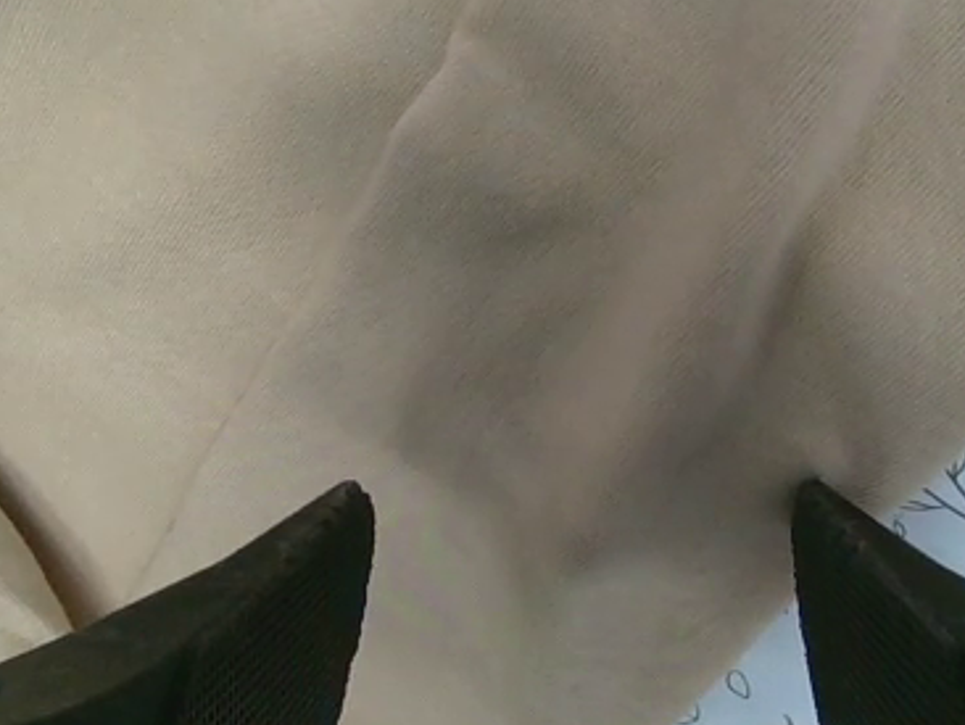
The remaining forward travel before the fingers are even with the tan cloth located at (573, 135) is 0.027 m.
